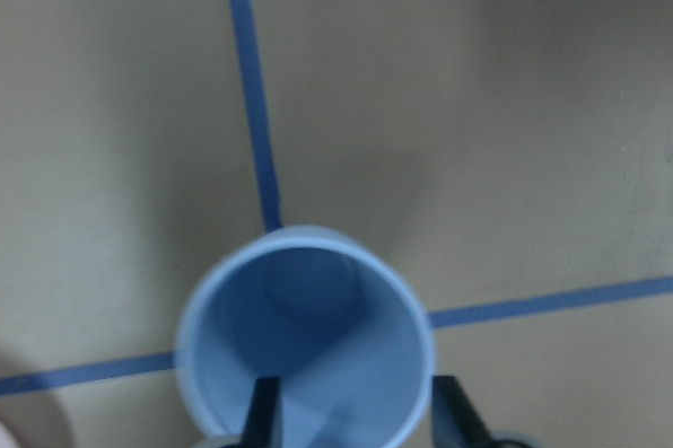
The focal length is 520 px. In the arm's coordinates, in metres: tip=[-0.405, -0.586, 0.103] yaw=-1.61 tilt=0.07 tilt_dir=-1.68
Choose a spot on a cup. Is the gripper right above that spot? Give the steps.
Cup: pixel (303, 307)
Going straight down, the gripper lands at: (324, 306)
Error right in the picture ≈ -0.012 m
Error up in the picture ≈ 0.000 m
Picture right, in the arm's axes = (cos(yaw), sin(yaw)) = (cos(-1.61), sin(-1.61)) = (-0.039, -0.999)
Picture up, in the arm's axes = (-sin(yaw), cos(yaw)) = (0.999, -0.039)
Move = error right * picture right + error up * picture up = -0.012 * (-0.039, -0.999) + 0.000 * (0.999, -0.039) = (0.000, 0.012) m
Target = tip + move = (-0.405, -0.586) + (0.000, 0.012) = (-0.405, -0.574) m
Distance to move = sqrt(0.000^2 + 0.012^2) = 0.012 m
Lined up (within 0.02 m)? 0.012 < 0.02, so yes
